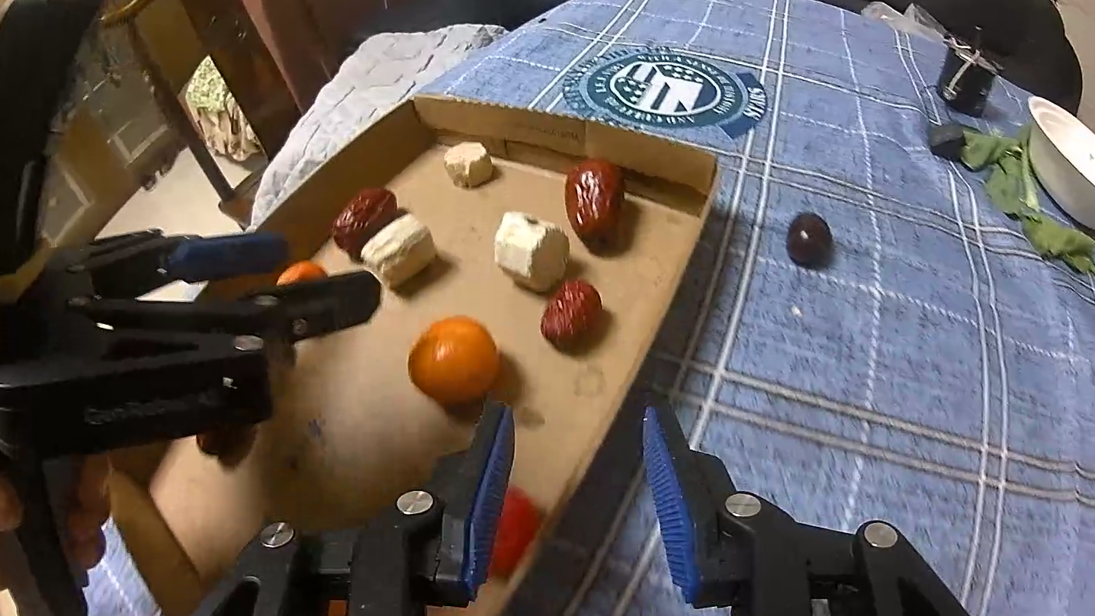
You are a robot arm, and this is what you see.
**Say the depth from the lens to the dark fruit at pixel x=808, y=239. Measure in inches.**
8.0

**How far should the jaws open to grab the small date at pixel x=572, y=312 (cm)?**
2.8

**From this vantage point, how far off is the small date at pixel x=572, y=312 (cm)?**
18.4

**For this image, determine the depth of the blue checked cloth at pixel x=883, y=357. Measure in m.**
0.177

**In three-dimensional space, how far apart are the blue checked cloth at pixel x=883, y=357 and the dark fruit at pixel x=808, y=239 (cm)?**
6.7

